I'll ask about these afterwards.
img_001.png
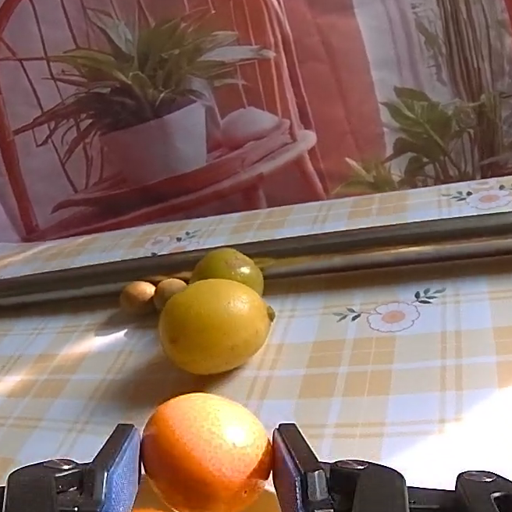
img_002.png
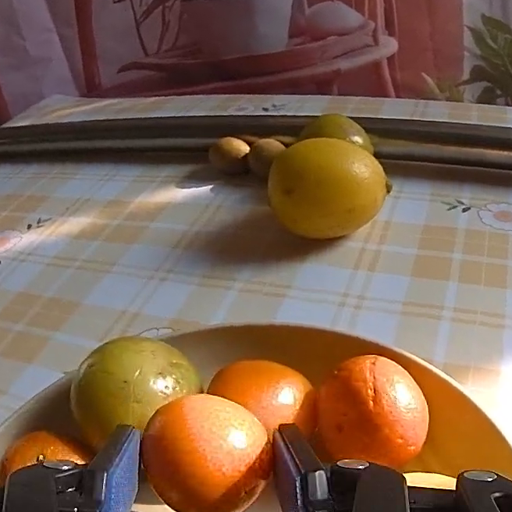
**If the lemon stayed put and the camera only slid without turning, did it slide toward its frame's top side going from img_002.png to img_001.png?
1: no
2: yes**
2

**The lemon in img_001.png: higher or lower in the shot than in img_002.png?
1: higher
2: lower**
2

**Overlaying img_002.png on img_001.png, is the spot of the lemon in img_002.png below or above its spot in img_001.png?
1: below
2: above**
2

